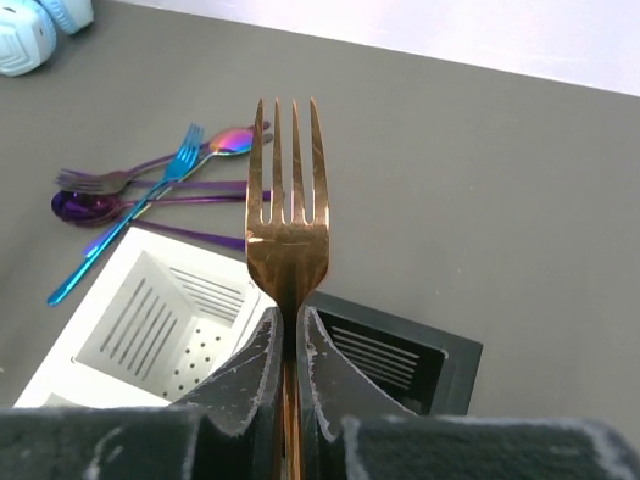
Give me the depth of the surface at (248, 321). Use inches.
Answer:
10.0 inches.
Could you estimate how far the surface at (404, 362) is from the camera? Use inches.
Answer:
10.3 inches.
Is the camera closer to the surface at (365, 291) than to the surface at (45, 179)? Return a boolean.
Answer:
True
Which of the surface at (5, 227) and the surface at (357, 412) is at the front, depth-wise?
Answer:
The surface at (357, 412).
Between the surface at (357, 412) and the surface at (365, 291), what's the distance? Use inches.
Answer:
12.9 inches.
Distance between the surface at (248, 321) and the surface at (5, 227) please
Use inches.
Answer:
13.9 inches.
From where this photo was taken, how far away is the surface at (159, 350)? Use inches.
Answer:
13.1 inches.
